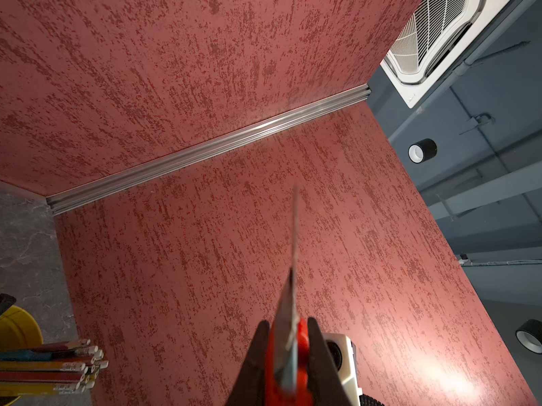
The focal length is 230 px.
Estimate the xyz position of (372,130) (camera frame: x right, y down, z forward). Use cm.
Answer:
(33.8, -22.4, 73.2)

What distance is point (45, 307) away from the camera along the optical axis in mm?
452

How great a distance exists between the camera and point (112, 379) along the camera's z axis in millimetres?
534

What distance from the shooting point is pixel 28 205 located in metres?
0.501

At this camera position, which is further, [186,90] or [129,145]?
[129,145]

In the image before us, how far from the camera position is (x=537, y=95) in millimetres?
1571

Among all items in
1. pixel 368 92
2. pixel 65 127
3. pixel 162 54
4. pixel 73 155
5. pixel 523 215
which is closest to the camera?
pixel 162 54

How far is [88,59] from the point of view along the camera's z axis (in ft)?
1.138

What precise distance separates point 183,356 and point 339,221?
504 millimetres

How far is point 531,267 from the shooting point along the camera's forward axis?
1791 millimetres

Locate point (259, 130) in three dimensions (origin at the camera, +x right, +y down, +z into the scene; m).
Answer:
(-0.031, -0.202, 0.680)

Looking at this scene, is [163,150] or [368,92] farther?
[368,92]

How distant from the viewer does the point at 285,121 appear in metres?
0.694

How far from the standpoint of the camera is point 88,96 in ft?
1.310

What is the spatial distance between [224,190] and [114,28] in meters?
0.392

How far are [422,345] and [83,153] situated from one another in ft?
3.000

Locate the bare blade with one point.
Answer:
(294,246)

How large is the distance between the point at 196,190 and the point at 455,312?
2.584 feet
